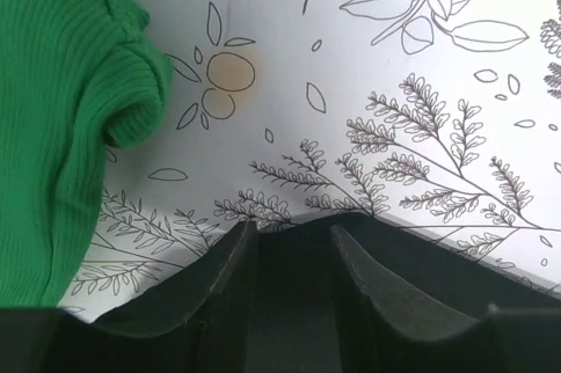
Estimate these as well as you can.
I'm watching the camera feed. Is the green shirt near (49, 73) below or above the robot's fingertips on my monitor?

above

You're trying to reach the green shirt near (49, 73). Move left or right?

left

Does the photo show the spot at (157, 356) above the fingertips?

no

